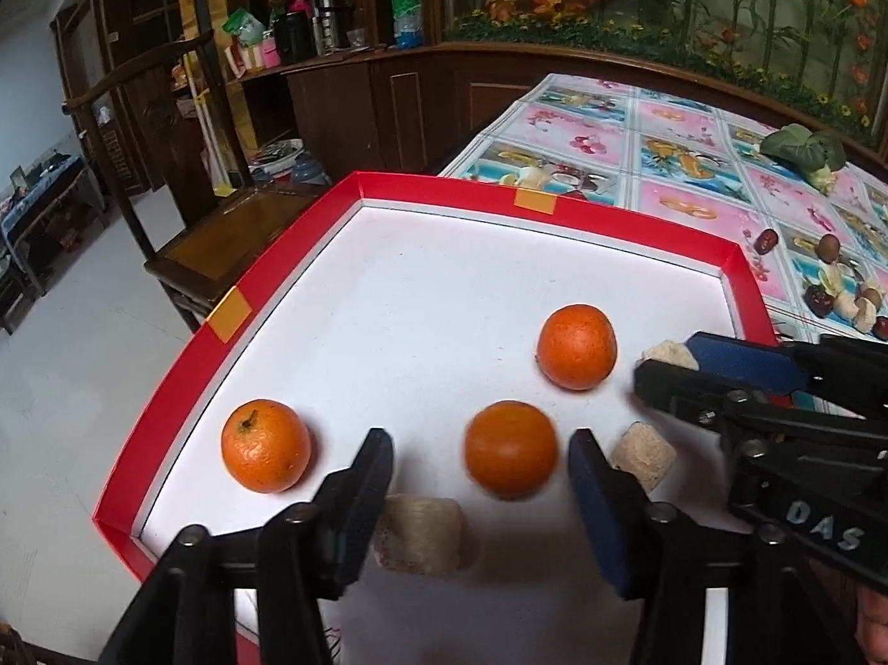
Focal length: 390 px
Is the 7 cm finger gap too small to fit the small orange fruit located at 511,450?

No.

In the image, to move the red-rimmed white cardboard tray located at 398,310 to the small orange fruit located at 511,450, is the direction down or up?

Down.

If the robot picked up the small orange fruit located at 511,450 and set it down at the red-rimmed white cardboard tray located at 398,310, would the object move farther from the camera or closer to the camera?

Farther.

